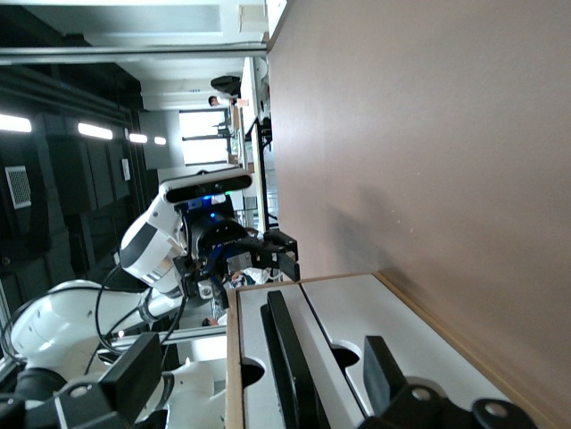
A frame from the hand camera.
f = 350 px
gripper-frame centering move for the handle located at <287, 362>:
Right 11mm, then down 48mm.
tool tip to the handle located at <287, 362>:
82mm.
